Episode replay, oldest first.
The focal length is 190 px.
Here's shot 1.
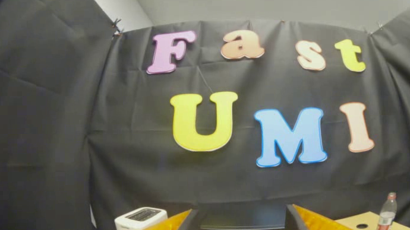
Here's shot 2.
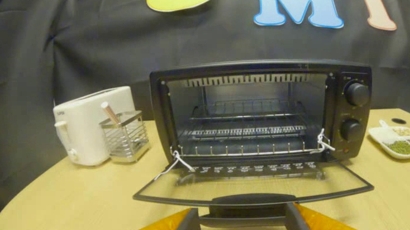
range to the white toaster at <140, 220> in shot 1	56.5 centimetres.
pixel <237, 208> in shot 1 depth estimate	80.5 centimetres.
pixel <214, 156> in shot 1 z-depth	90.2 centimetres.
